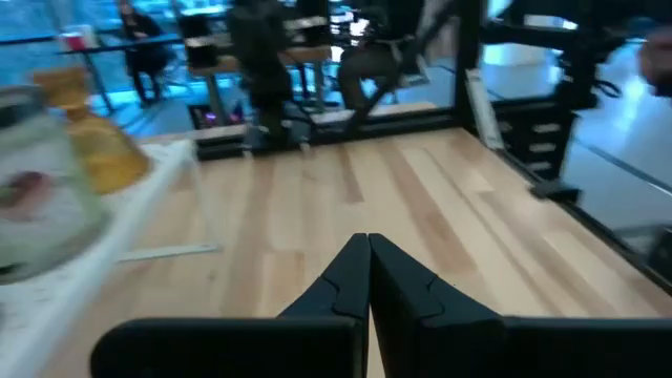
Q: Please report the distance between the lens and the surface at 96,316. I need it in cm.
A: 35.7 centimeters
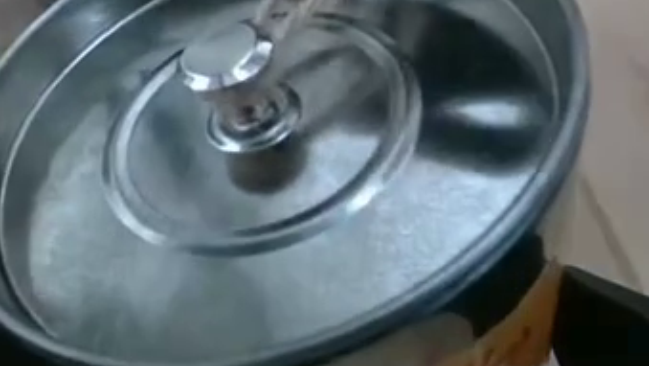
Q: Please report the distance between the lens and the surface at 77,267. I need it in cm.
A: 7.9 centimeters
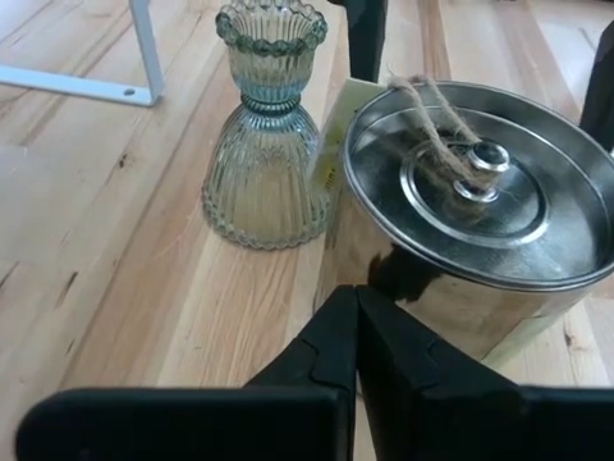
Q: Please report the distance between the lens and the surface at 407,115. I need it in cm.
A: 12.6 centimeters
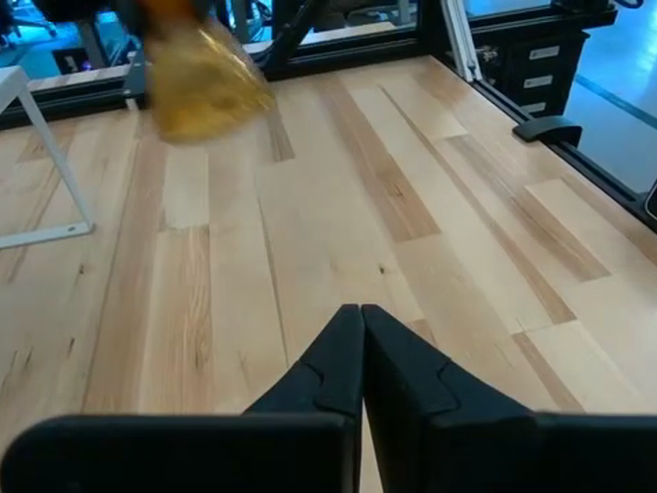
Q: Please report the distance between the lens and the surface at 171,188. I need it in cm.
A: 44.8 centimeters
